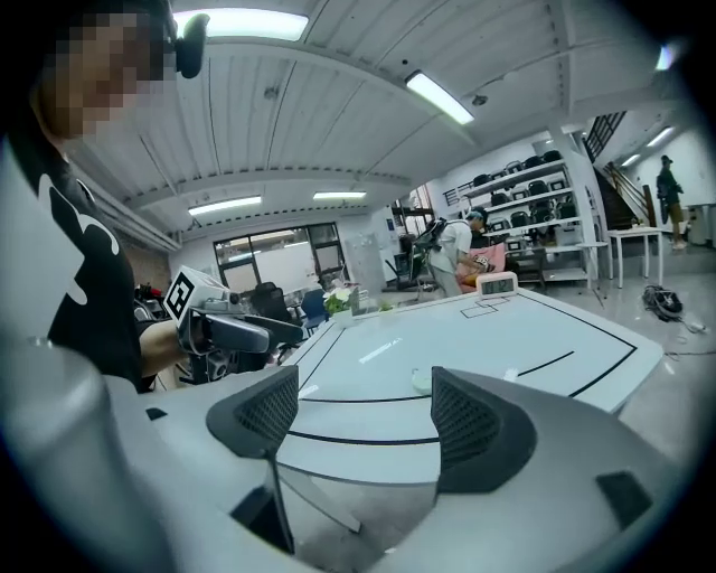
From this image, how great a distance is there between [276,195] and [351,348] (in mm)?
3779

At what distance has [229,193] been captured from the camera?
7.792 feet

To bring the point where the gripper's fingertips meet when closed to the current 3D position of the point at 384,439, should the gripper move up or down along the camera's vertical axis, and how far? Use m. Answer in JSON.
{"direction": "down", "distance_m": 0.143}

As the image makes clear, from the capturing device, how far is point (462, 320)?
0.43 m

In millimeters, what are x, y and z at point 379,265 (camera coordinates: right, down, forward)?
(659, -622, 5221)

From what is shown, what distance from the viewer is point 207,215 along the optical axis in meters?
2.71

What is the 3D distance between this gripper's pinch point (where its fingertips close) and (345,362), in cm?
31.9

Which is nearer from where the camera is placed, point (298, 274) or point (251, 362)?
point (251, 362)

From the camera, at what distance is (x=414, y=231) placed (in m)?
5.33

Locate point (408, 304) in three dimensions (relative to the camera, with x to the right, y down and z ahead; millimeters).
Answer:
(996, 382, 3267)

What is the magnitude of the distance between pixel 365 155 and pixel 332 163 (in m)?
0.60

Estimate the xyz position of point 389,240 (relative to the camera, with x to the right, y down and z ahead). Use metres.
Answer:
(1.041, -1.527, 5.490)

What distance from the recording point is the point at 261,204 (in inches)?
126.76

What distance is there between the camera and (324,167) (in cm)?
266.7

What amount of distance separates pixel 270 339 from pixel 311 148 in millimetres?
2894

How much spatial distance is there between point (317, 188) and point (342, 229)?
5.463 ft

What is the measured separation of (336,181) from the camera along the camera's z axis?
9.873ft

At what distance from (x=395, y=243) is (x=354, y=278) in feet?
6.13

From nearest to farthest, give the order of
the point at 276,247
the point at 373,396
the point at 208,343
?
the point at 208,343 < the point at 373,396 < the point at 276,247

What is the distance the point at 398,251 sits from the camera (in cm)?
561.1

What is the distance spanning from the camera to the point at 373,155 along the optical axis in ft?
8.54

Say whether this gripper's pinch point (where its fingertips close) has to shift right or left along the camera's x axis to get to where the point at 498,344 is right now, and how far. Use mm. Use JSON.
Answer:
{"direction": "right", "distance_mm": 291}

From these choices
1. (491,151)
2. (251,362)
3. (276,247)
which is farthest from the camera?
(276,247)

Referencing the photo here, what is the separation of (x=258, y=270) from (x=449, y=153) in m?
5.18

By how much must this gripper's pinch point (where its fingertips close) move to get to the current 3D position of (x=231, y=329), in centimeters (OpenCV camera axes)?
(-13.8, -0.3, 5.7)

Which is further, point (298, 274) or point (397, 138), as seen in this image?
point (298, 274)

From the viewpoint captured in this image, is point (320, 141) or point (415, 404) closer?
point (415, 404)
